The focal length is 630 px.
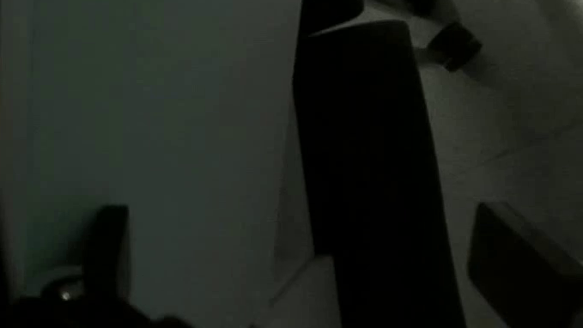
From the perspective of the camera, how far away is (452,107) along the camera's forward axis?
90.2 centimetres

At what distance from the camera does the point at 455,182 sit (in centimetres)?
91.6

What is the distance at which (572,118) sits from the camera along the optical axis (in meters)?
0.860

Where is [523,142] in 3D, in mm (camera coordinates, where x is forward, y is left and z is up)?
(882, -297, 28)

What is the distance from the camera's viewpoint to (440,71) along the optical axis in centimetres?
90.0

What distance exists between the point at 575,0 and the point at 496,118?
167 millimetres

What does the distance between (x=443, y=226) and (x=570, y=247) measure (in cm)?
50.3

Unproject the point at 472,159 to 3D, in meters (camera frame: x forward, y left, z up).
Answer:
(0.903, -0.240, 0.006)

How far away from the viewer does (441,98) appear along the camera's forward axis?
0.904 m

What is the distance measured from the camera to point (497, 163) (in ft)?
2.936

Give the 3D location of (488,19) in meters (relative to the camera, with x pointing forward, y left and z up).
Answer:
(0.872, -0.252, 0.189)

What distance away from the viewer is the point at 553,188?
87.8cm

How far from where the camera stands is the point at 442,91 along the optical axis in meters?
0.903

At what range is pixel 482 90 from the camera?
2.909 feet
